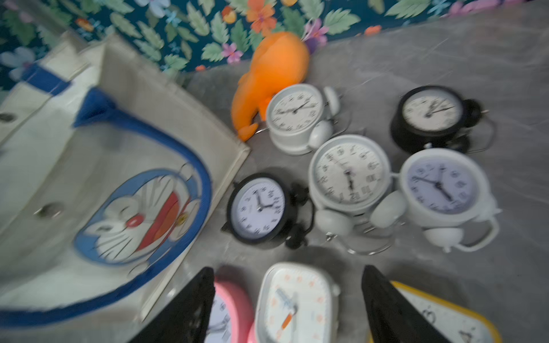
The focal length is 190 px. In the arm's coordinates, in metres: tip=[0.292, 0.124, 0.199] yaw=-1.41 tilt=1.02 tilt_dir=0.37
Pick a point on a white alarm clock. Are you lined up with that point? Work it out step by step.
White alarm clock: at (300, 123)
Where the gripper would land, going straight down: (326, 282)
Gap right in the image ≈ -0.014 m
Gap up in the image ≈ 0.201 m
Image right, in the arm's axes = (cos(yaw), sin(yaw)) = (cos(-1.41), sin(-1.41)) = (0.160, -0.987)
Image up, in the arm's axes = (-sin(yaw), cos(yaw)) = (0.987, 0.160)
Move = gap right × image right + gap up × image up = -0.014 × (0.160, -0.987) + 0.201 × (0.987, 0.160) = (0.196, 0.046) m
Target = tip + move = (0.292, 0.124) + (0.196, 0.046) = (0.488, 0.170) m
Length of the move = √(0.196² + 0.046²) = 0.201 m
Lined up (within 0.02 m)? 0.201 ≥ 0.02, so no
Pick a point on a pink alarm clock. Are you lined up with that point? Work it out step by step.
Pink alarm clock: at (231, 315)
Where the gripper would land, going straight down: (326, 282)
Gap right in the image ≈ -0.121 m
Gap up in the image ≈ -0.033 m
Image right, in the arm's axes = (cos(yaw), sin(yaw)) = (cos(-1.41), sin(-1.41)) = (0.160, -0.987)
Image up, in the arm's axes = (-sin(yaw), cos(yaw)) = (0.987, 0.160)
Move = gap right × image right + gap up × image up = -0.121 × (0.160, -0.987) + (-0.033) × (0.987, 0.160) = (-0.052, 0.114) m
Target = tip + move = (0.292, 0.124) + (-0.052, 0.114) = (0.240, 0.238) m
Length of the move = √((-0.052)² + 0.114²) = 0.125 m
Lined up (within 0.02 m)? 0.125 ≥ 0.02, so no
